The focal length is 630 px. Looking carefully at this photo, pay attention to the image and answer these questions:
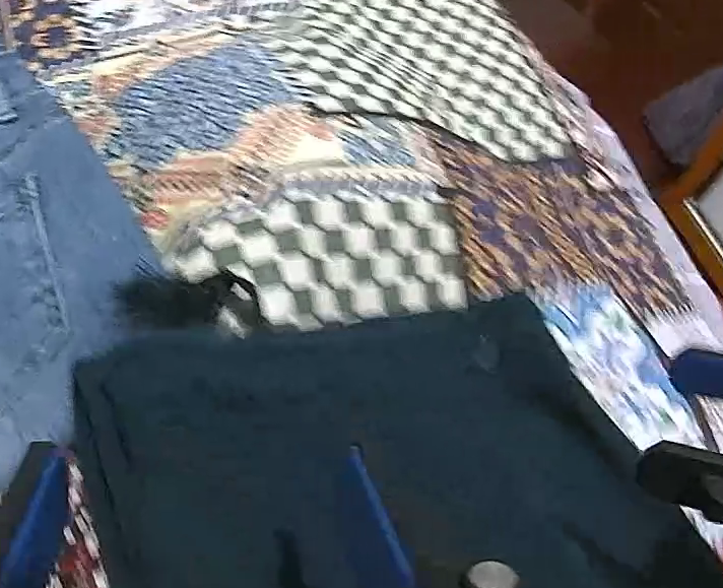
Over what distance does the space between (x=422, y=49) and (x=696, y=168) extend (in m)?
1.152

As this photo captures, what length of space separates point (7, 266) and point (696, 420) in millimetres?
443

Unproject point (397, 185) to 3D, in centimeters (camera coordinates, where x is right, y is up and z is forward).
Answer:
(2.1, 5.9, 34.2)

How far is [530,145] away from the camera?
49.6 centimetres

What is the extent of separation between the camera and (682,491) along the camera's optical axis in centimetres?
16.3

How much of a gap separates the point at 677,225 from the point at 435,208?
134.2cm

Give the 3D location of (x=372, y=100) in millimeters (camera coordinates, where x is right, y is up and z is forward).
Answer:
(10, 119, 376)

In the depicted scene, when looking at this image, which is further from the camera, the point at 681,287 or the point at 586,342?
the point at 681,287

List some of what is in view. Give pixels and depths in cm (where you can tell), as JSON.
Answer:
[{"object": "patchwork bedspread", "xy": [408, 52], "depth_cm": 49.4}, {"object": "dark teal pants", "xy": [368, 438]}]

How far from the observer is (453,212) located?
1.182 feet

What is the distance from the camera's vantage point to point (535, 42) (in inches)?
72.93

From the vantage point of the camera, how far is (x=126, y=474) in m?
0.185

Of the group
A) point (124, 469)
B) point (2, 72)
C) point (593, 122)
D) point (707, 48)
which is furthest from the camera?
point (707, 48)

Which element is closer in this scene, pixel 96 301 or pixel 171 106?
pixel 96 301

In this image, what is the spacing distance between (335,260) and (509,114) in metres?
0.268

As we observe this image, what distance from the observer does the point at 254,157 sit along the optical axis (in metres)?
0.319

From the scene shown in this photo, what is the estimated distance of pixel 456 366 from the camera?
232 mm

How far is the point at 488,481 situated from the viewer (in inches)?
8.10
